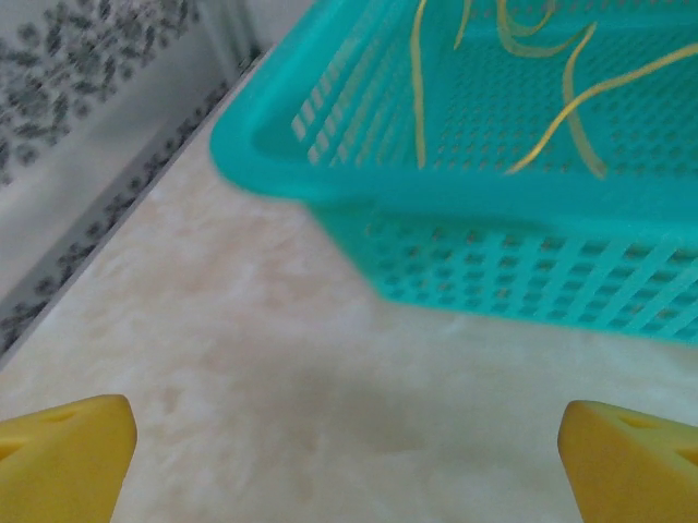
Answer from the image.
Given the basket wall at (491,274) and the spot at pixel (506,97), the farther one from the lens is the spot at pixel (506,97).
